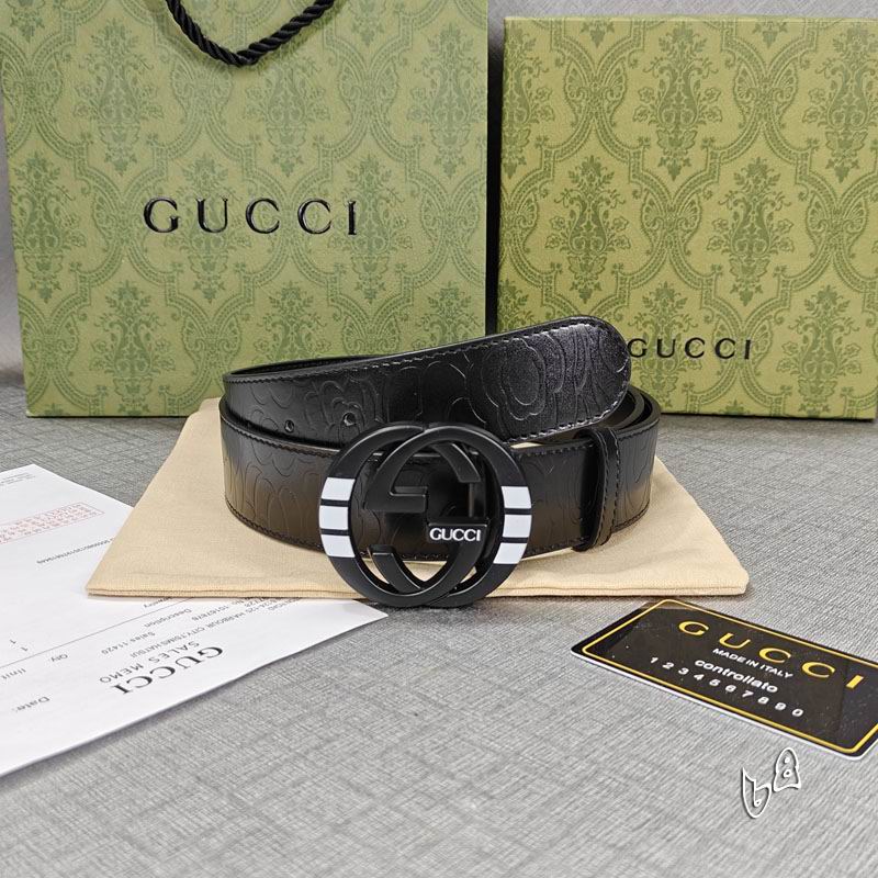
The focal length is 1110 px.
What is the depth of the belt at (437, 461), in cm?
42.3
